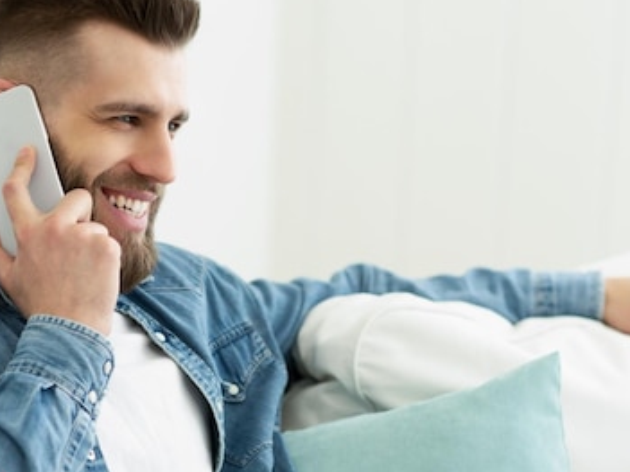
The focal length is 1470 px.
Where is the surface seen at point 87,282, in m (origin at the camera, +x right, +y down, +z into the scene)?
(-0.24, 0.05, 1.54)

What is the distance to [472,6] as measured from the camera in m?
3.69

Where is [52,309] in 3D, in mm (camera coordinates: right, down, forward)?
(-273, 77, 1528)

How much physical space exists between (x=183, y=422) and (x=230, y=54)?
2.02m

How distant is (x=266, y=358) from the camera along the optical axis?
195 cm

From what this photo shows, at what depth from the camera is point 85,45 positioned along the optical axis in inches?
67.4

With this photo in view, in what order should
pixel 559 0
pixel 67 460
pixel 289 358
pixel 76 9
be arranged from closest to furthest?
pixel 67 460 < pixel 76 9 < pixel 289 358 < pixel 559 0

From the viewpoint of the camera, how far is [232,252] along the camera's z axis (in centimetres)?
375

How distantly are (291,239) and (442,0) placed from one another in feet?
2.49

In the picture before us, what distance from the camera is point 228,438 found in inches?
72.8

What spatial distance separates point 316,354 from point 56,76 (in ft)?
1.82

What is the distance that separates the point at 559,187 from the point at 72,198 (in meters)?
2.25

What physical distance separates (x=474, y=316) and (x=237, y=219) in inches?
68.3

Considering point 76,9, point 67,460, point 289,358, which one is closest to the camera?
point 67,460

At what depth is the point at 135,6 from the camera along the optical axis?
68.0 inches

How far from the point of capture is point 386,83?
3794 mm

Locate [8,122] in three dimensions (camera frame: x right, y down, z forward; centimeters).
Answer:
(-34, -13, 165)

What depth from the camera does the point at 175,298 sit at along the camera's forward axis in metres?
1.85

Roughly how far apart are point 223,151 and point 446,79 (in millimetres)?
599

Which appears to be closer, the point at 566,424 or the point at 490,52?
the point at 566,424

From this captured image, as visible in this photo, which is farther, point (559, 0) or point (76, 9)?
point (559, 0)

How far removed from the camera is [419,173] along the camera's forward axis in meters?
3.81

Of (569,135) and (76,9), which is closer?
(76,9)
